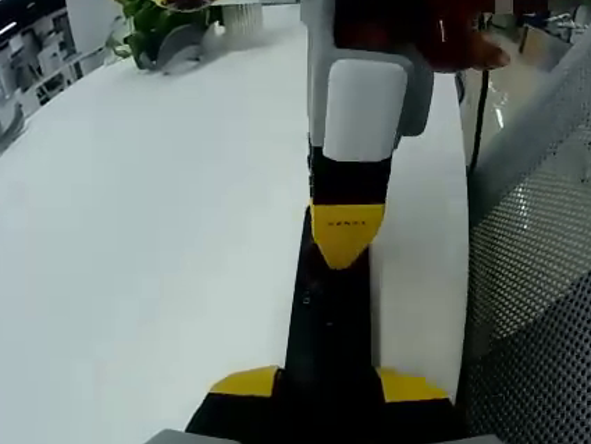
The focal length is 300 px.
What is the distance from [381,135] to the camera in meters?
0.077

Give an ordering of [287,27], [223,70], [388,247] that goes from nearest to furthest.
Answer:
1. [388,247]
2. [223,70]
3. [287,27]

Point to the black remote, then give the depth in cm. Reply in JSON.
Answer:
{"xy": [327, 326], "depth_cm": 11.7}

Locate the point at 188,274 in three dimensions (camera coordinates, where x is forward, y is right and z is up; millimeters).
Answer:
(169, -66, -32)

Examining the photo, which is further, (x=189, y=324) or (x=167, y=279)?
(x=167, y=279)

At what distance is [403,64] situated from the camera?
6.2 cm

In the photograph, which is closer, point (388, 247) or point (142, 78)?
point (388, 247)

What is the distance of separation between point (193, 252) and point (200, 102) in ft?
0.803

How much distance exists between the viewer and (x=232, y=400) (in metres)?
0.079

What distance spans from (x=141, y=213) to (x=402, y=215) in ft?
0.642

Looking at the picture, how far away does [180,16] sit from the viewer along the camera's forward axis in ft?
1.455

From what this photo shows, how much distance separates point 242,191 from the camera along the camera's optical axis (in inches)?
8.46

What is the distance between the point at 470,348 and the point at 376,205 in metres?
0.099

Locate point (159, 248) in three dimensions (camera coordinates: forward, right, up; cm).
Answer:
(18.6, -9.4, -1.8)

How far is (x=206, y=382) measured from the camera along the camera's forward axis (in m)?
0.124

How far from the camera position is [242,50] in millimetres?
506

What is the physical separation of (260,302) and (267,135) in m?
0.167

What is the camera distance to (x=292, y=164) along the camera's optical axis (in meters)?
0.230
